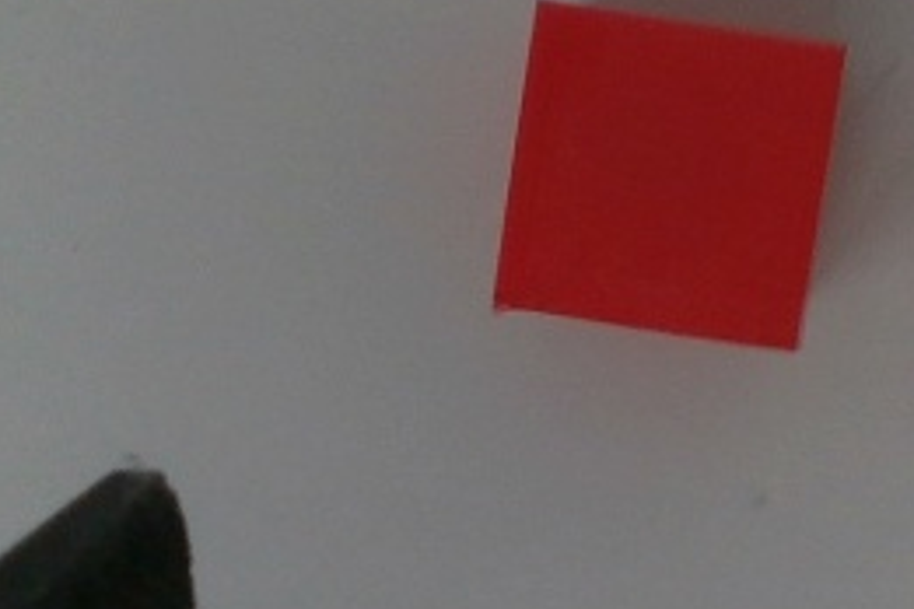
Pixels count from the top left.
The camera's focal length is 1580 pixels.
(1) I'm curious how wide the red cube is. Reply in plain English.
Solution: 5.0 centimeters, roughly.
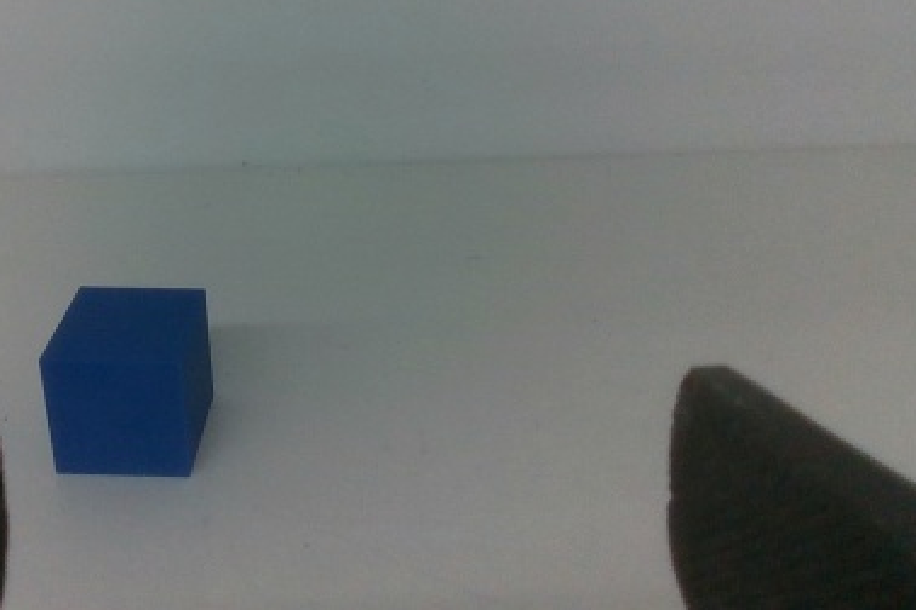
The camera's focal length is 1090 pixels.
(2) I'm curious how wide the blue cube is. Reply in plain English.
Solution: 6.5 centimeters, roughly.
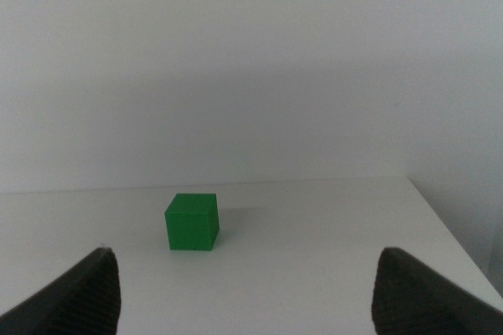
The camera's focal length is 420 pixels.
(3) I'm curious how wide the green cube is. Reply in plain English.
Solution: 6.4 centimeters, roughly.
